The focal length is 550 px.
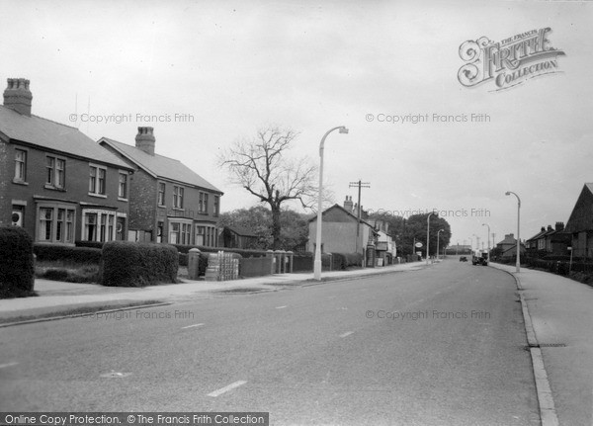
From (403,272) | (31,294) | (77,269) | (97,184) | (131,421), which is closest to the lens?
(131,421)

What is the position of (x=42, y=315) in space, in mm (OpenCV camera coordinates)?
(-5471, 2218, 11852)

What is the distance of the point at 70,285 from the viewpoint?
19797mm

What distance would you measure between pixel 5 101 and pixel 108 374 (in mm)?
30564

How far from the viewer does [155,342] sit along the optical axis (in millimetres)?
9289

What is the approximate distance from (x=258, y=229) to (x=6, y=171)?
2015 inches

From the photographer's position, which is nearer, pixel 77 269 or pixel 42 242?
pixel 77 269

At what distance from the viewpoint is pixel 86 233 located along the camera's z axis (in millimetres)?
33531

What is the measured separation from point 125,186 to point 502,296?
2635cm

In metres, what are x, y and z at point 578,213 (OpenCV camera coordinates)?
(28.63, 0.10, 55.72)

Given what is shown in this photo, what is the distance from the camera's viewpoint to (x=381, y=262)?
7081 cm

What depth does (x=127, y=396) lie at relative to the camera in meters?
5.84

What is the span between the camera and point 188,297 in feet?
60.3

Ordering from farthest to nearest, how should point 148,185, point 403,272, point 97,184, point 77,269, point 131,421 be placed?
1. point 403,272
2. point 148,185
3. point 97,184
4. point 77,269
5. point 131,421

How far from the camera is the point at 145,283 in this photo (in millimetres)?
21188

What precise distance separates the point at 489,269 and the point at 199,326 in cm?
5717

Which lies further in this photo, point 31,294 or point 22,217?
point 22,217

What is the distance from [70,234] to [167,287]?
13443 millimetres

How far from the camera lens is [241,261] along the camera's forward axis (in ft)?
99.5

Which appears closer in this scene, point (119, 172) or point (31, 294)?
point (31, 294)

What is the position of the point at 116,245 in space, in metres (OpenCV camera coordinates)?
(-6.71, 1.21, 20.44)

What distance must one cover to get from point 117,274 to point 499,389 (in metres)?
16.3

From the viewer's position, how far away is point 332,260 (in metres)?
48.6
